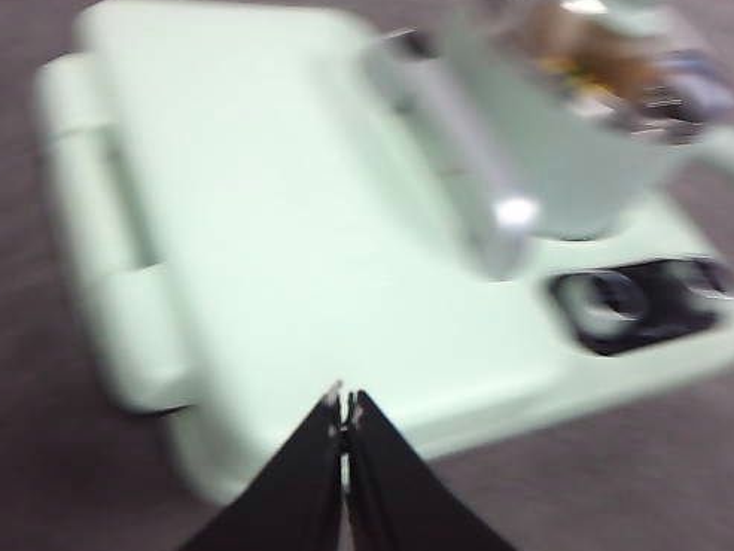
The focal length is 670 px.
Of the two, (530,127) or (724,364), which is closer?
(530,127)

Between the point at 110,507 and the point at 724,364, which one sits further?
the point at 724,364

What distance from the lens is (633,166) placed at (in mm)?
348

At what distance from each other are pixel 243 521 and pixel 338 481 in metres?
0.028

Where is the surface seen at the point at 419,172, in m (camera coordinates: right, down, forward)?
(0.025, -0.050, 0.327)

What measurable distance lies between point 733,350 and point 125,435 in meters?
0.321

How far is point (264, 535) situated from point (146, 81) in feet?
0.895

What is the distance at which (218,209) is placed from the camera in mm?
275

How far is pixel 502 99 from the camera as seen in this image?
0.344 meters

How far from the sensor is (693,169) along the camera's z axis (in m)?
0.611

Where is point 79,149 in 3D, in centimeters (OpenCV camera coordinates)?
(-12.4, -5.5, 28.8)

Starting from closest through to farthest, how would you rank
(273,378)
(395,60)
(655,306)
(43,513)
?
(273,378) < (43,513) < (395,60) < (655,306)

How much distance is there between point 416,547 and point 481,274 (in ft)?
0.758

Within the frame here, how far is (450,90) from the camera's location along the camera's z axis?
0.316 m

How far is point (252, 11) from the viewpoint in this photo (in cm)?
36.6

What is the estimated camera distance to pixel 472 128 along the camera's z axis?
0.303 meters

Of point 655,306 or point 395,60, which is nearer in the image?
point 395,60

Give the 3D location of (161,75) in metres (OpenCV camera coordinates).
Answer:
(-0.096, -0.094, 0.312)

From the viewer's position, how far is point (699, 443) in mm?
415

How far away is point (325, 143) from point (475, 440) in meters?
0.151

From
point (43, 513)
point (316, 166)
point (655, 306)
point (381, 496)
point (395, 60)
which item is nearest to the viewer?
point (381, 496)

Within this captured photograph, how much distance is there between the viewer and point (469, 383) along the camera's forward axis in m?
0.267

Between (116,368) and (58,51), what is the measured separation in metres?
0.269
